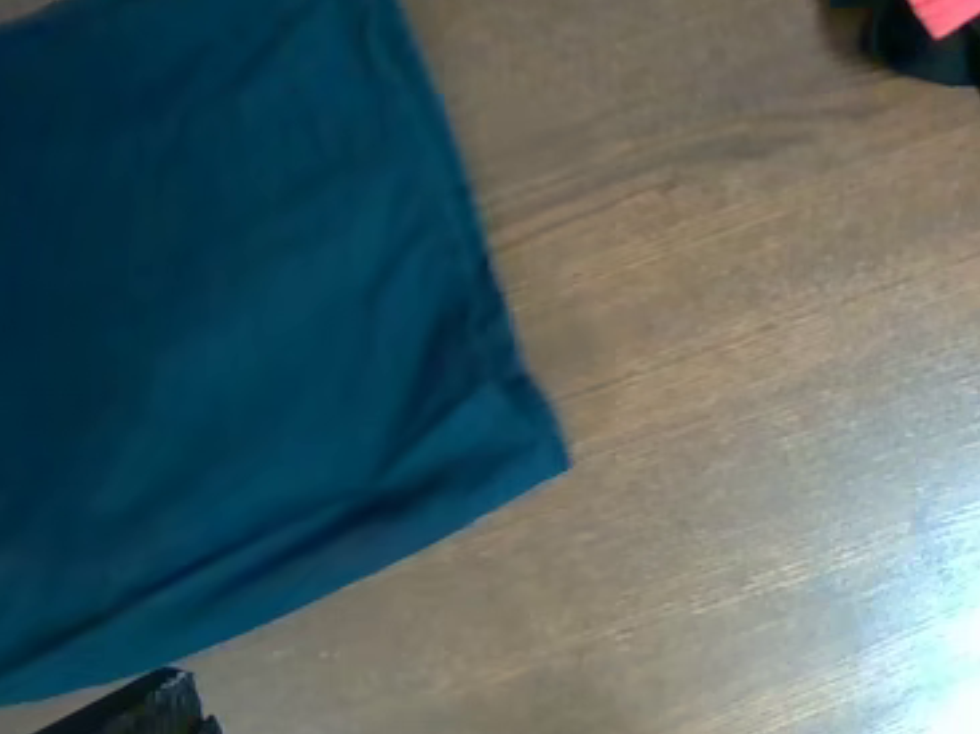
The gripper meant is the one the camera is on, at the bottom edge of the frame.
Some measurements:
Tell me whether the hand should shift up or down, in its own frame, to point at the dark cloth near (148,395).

Move down.

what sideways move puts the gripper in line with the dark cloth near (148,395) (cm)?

Looks like 20.4 cm to the left.

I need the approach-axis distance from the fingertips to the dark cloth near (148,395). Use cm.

About 27.3 cm along the axis.

